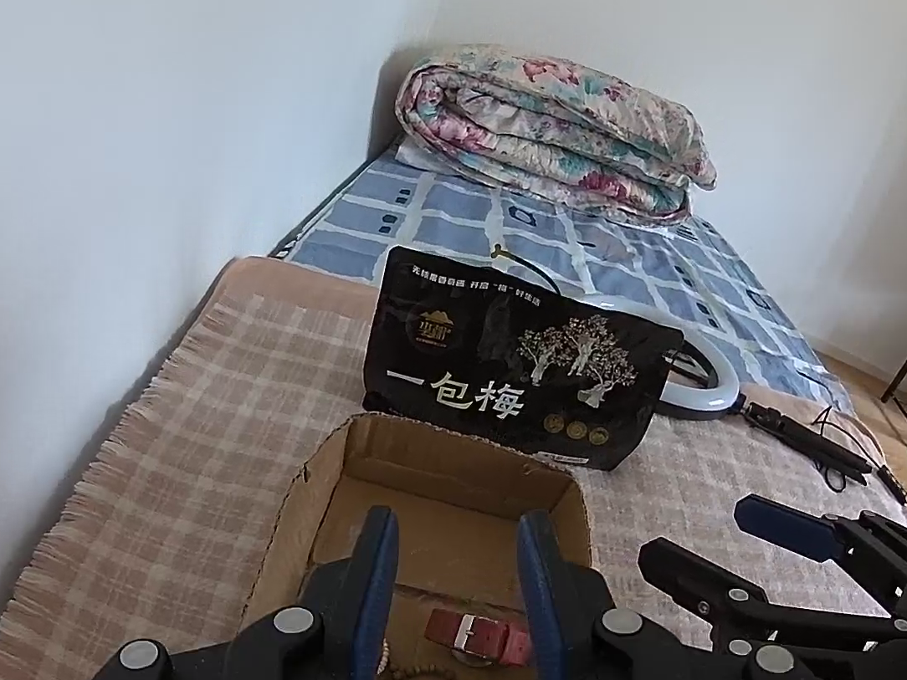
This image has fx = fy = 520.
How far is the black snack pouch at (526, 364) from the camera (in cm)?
41.2
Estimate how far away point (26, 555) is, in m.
0.25
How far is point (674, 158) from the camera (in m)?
0.98
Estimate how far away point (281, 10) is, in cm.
41.3
